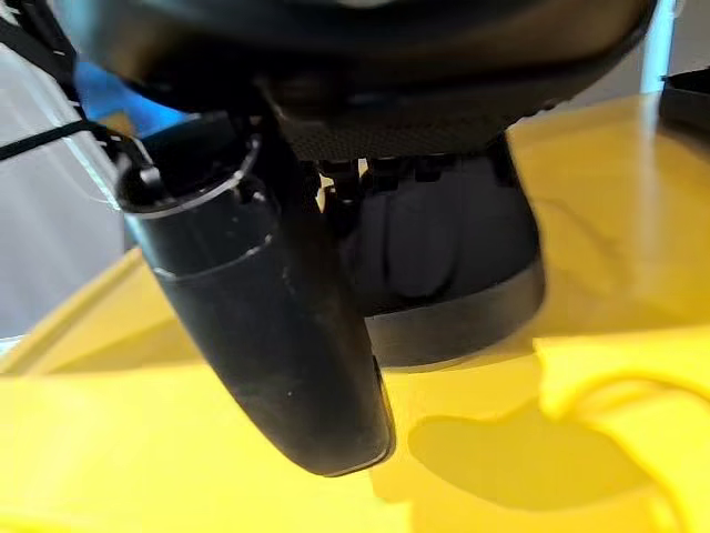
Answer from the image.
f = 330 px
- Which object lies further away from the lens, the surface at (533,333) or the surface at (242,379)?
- The surface at (533,333), I'd say.
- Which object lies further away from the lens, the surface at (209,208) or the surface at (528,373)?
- The surface at (528,373), I'd say.
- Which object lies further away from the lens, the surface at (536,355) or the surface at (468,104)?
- The surface at (536,355), I'd say.
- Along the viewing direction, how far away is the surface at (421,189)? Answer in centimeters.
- Looks like 10.1 cm.
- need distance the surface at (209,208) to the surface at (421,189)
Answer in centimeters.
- My estimate is 6.6 cm.
